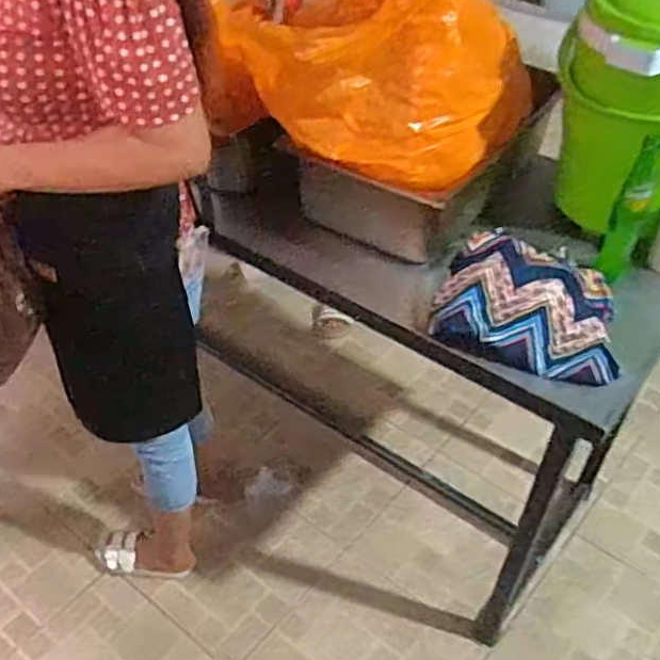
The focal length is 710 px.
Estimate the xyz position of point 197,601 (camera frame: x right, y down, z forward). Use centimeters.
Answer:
(-29.7, 61.0, 153.1)

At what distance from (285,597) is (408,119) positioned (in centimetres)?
104.5

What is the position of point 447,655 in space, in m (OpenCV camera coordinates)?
(0.240, 0.667, 1.404)

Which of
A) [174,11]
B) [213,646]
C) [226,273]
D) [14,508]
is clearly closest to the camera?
[174,11]

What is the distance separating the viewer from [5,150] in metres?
0.890

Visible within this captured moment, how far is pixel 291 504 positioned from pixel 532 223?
876 millimetres

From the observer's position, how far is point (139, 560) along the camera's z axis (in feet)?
5.121

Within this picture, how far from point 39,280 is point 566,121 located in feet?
2.778

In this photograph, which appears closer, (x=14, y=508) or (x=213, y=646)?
(x=213, y=646)

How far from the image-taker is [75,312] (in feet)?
3.591

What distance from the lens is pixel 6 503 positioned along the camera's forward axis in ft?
5.546

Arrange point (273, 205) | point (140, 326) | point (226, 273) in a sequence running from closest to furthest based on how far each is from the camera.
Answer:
point (140, 326)
point (273, 205)
point (226, 273)

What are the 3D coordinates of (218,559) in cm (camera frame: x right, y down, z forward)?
(-26.0, 53.2, 159.2)

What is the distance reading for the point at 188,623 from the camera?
4.907ft

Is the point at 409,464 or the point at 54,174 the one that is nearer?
the point at 54,174

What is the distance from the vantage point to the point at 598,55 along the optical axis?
1.062 meters

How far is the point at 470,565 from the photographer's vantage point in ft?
5.253

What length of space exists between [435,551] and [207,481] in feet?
1.853

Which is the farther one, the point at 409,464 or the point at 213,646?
the point at 409,464

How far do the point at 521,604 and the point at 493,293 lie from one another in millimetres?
812

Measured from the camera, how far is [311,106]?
3.587 ft

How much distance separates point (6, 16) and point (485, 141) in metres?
0.710

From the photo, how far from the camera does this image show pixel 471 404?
6.373 feet
